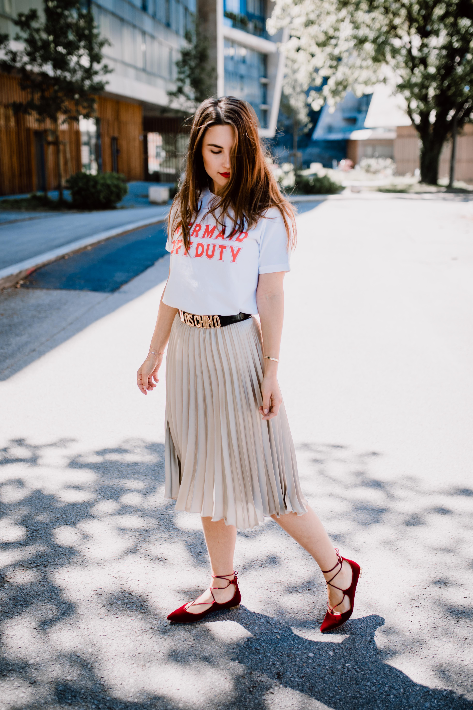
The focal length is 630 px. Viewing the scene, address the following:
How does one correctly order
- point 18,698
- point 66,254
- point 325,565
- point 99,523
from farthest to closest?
point 66,254 → point 99,523 → point 325,565 → point 18,698

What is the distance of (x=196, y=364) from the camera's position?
234 cm

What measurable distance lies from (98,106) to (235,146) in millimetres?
33334

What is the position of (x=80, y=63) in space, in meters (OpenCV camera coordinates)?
(-4.77, -8.91, 19.11)

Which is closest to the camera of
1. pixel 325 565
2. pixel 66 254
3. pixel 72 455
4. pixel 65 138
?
pixel 325 565

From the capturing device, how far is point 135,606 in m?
2.58

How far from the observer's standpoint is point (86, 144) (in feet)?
103

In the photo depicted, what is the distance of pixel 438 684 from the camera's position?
2.18m

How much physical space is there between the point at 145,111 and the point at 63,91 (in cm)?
2349

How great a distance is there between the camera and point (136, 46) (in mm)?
33531

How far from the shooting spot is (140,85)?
1339 inches

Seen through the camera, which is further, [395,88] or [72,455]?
[395,88]

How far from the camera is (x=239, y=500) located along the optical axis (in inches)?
92.8

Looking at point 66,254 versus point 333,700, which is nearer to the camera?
point 333,700

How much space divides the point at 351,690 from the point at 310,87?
72112 millimetres

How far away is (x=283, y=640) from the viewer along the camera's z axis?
7.88 ft

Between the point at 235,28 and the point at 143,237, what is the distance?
45940 mm

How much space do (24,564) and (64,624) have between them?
1.59ft

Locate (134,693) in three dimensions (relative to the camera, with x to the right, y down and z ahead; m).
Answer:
(-0.35, 1.15, 2.12)

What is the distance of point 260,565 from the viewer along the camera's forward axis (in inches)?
114

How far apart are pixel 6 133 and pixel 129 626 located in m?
25.0

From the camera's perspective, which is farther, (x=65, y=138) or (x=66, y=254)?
(x=65, y=138)

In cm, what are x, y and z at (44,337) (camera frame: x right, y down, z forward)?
(-201, -19, 655)
